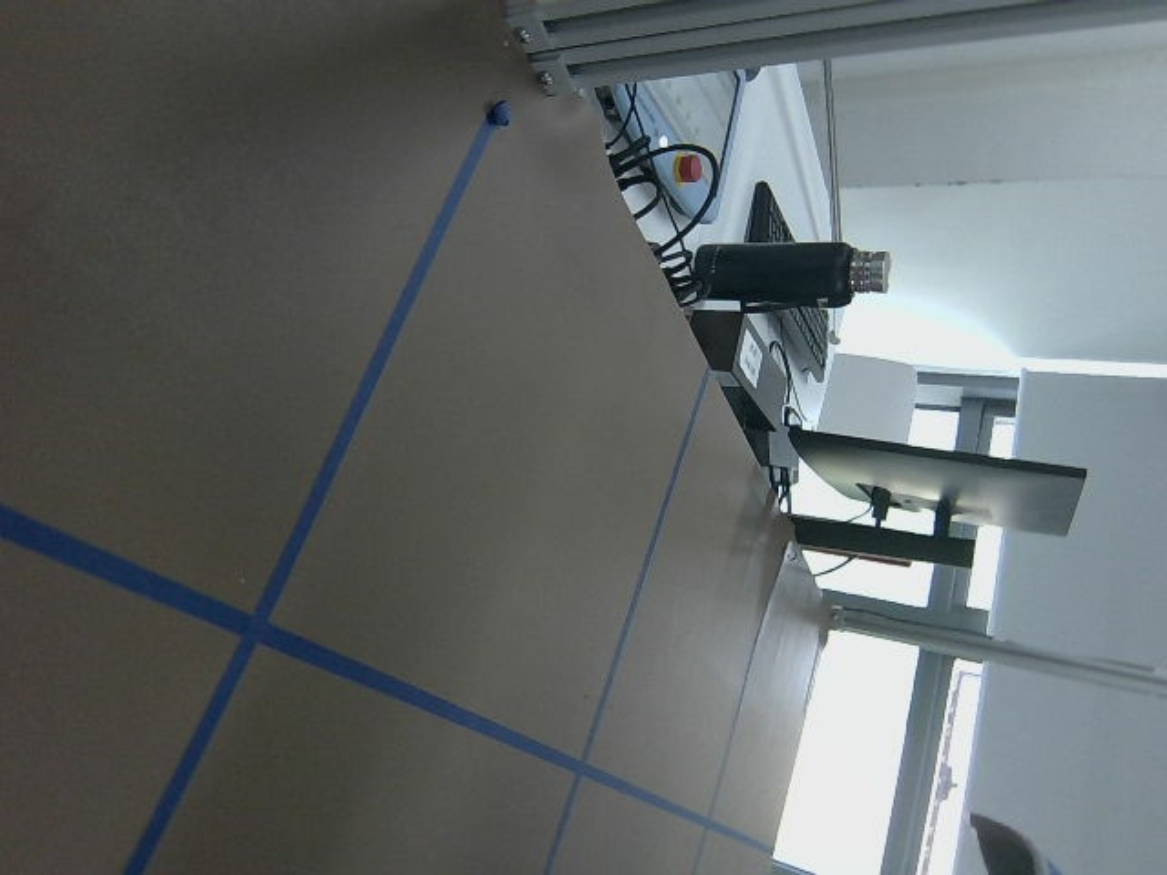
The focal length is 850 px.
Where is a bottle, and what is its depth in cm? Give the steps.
Location: (755, 274)
Edges: (791, 243), (791, 307)
Span in pixels = 307 - 243 = 64 px
Actual span ≈ 7.5 cm
Distance = focal length * actual span / span in pixels = 850 * 7.5 / 64 = 99.6 cm
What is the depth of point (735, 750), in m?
1.083
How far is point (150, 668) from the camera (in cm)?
34.7
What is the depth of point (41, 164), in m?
0.291
